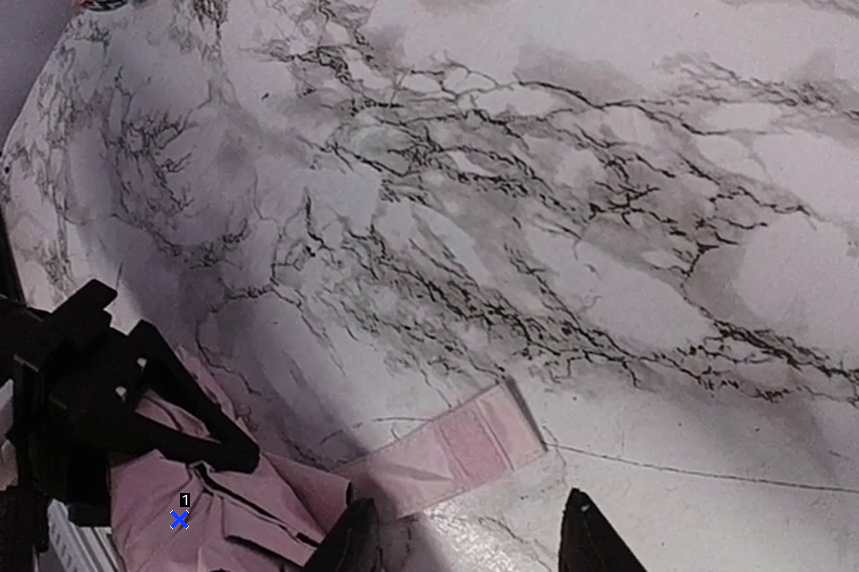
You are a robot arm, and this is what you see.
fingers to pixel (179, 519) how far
Pixel (179, 519) is 12.5 centimeters away.
